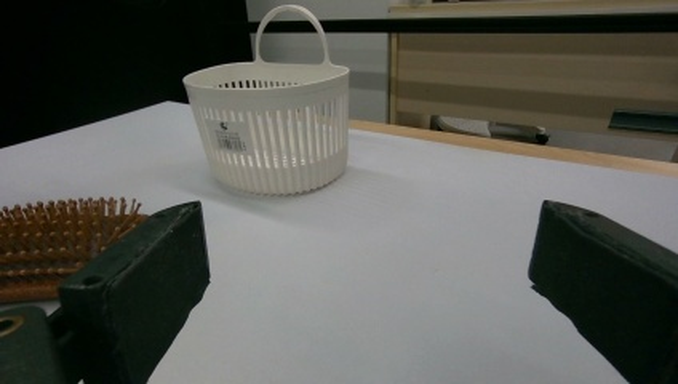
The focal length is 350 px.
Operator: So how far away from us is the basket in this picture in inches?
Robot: Around 10.9 inches
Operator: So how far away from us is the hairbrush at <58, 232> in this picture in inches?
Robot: Around 9.2 inches
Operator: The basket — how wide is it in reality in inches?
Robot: Around 5.5 inches
